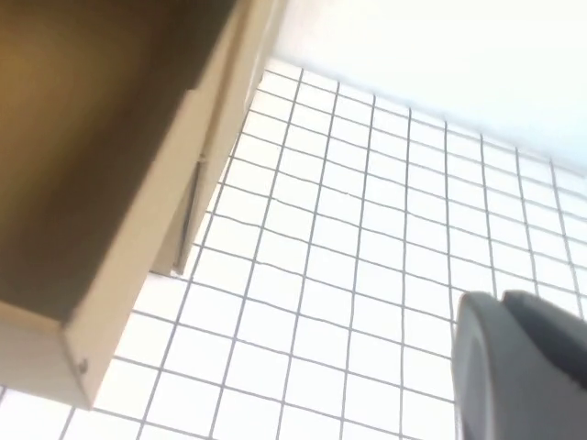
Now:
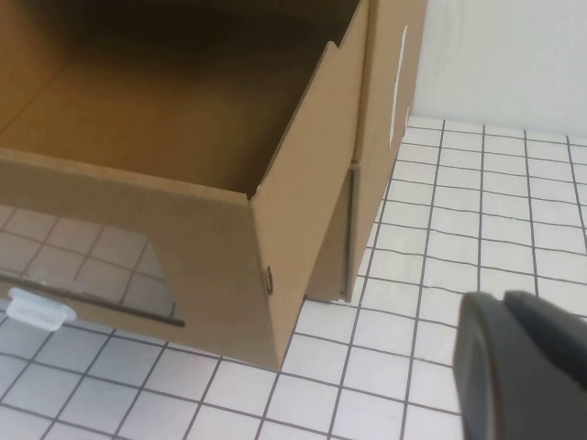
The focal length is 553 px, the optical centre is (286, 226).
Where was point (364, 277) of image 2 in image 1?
[200, 246]
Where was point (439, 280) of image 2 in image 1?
[272, 256]
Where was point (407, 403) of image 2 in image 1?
[223, 387]
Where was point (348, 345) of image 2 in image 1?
[175, 323]
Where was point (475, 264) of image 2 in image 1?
[307, 241]
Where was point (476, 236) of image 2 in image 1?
[312, 211]
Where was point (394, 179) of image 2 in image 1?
[244, 133]
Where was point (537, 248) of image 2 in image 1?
[363, 229]
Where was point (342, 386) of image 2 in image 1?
[162, 368]
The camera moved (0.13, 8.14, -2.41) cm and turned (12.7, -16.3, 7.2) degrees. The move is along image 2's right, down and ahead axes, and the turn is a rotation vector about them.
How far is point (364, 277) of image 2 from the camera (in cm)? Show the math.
In image 1: (200, 246)
Lens distortion: small
With the camera's turn undone = (200, 246) rotated by (-12.7, 16.3, -7.2) degrees = (370, 373)
Shift in y = 373 − 277 = 96 px
Pixels from centre = 373 − 226 = 147 px
Depth = (focal length × move down − pixels from centre × move ahead) ÷ shift = (553 × 8.14 − 147 × (-2.41)) ÷ 96 = (4501.42 − (-354.27)) ÷ 96 = 4855.69 ÷ 96 = 50.6 cm
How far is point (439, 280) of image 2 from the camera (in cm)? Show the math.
In image 1: (272, 256)
Lens distortion: small
With the camera's turn undone = (272, 256) rotated by (-12.7, 16.3, -7.2) degrees = (448, 378)
Shift in y = 378 − 280 = 98 px
Pixels from centre = 378 − 226 = 152 px
Depth = (focal length × move down − pixels from centre × move ahead) ÷ shift = (553 × 8.14 − 152 × (-2.41)) ÷ 98 = (4501.42 − (-366.32)) ÷ 98 = 4867.74 ÷ 98 = 49.7 cm
